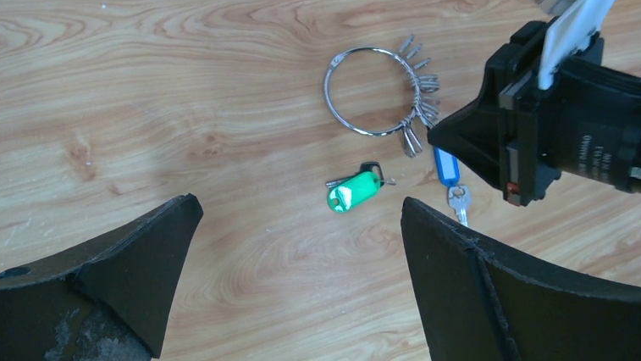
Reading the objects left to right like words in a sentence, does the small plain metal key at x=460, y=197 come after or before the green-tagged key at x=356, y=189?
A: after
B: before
A
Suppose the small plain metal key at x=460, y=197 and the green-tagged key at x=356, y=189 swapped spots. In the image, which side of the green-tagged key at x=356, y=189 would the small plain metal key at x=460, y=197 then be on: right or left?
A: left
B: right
A
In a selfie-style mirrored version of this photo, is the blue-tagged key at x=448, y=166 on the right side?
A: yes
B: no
B
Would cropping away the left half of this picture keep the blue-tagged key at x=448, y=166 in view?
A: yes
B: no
A
